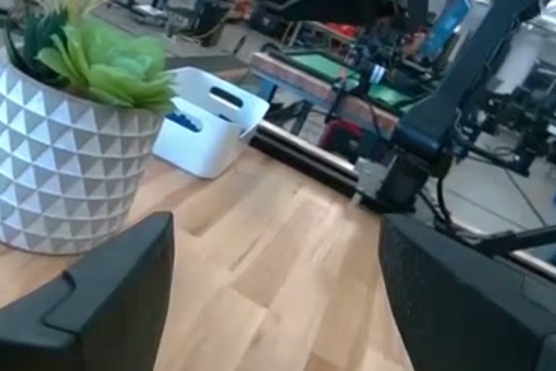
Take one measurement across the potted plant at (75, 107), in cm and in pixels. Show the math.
Actual size ≈ 17.4 cm
Opposite edges: (28, 249), (103, 24)
Size in the image = √((103 − 28)² + (249 − 24)²) = 237 px
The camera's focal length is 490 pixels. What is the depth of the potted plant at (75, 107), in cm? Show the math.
Depth = focal length × actual size / size in the image = 490 × 17.4 / 237 = 36.0 cm
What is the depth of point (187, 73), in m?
0.735
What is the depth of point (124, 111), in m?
0.334
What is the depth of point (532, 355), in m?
0.060
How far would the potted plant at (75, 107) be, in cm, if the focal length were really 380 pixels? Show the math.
Depth = focal length × actual size / size in the image = 380 × 17.4 / 237 = 27.9 cm
